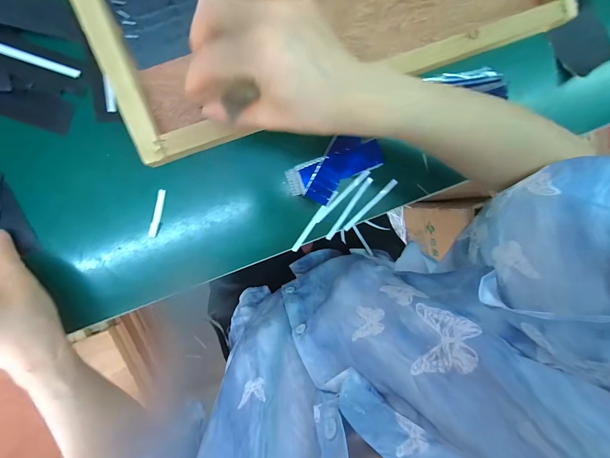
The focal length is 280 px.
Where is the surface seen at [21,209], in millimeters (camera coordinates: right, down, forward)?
(-257, -17, 255)

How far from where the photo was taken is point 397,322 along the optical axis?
0.728 ft

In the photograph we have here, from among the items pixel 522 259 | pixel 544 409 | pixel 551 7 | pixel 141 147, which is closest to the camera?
pixel 544 409

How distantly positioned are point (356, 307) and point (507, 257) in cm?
12.6

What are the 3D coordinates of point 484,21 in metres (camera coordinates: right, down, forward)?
(0.192, -0.221, 0.301)

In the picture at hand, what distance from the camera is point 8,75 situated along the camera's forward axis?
24.3 centimetres

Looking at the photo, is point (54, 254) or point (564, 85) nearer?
point (54, 254)

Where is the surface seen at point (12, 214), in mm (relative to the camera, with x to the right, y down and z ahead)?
(-265, -13, 255)

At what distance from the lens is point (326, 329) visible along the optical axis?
10.83 inches

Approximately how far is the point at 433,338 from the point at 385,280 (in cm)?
7.3

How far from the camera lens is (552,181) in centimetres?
18.4

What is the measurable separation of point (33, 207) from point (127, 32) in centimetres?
18.0

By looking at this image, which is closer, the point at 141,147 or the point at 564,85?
the point at 141,147

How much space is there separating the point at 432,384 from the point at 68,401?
0.295 m

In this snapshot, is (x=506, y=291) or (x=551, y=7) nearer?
(x=506, y=291)

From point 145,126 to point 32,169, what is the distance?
0.376ft

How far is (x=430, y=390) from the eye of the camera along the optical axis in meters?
0.185

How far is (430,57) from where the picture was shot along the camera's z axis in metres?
0.292

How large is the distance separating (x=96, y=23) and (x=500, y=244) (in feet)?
1.205

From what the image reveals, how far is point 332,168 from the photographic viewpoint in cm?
27.9

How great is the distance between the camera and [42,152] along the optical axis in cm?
25.7

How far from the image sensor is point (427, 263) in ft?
0.976

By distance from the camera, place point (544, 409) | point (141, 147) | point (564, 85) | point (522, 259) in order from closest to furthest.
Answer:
point (544, 409), point (522, 259), point (141, 147), point (564, 85)
